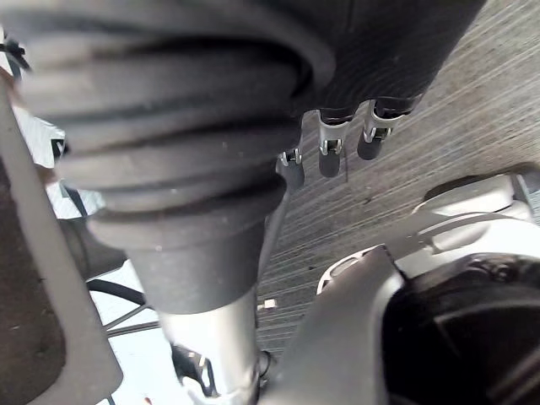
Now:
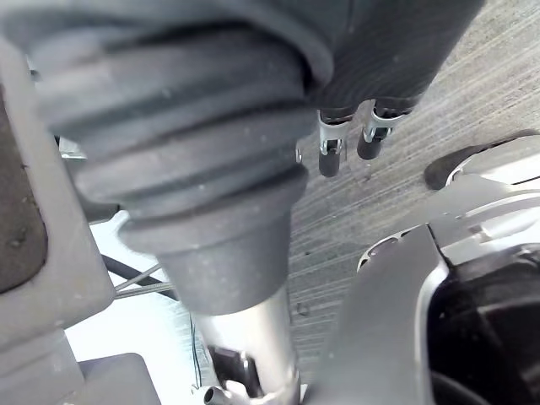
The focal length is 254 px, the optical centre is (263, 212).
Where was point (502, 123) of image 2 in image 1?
[502, 154]
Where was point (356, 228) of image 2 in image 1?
[357, 247]
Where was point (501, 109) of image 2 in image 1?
[501, 140]
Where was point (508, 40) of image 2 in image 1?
[509, 71]
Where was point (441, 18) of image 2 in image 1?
on the gripper
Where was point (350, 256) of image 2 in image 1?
hidden
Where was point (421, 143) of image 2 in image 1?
[420, 170]
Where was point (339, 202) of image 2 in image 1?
[340, 222]
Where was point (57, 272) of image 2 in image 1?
[75, 369]
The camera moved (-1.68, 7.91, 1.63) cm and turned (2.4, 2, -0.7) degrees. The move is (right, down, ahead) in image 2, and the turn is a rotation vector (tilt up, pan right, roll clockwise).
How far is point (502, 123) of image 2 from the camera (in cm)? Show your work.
Match in image 1: (502, 154)
Lens distortion: small
With the camera's turn undone = (502, 154) rotated by (-2.4, -2, 0.7) degrees = (485, 169)
Parallax in y = 169 - 123 = 46 px
Pixels from centre = 169 - 212 = -43 px
Depth = (focal length × move down - pixels from centre × move ahead) / parallax = (254 × 7.91 - (-43) × 1.63) / 46 = (2009.14 - (-70.09)) / 46 = 2079.23 / 46 = 45.2 cm
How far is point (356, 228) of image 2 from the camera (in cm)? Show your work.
Match in image 1: (357, 247)
Lens distortion: small
With the camera's turn undone = (357, 247) rotated by (-2.4, -2, 0.7) degrees = (347, 259)
Parallax in y = 259 - 228 = 31 px
Pixels from centre = 259 - 212 = 47 px
Depth = (focal length × move down - pixels from centre × move ahead) / parallax = (254 × 7.91 - 47 × 1.63) / 31 = (2009.14 - 76.61) / 31 = 1932.53 / 31 = 62.3 cm
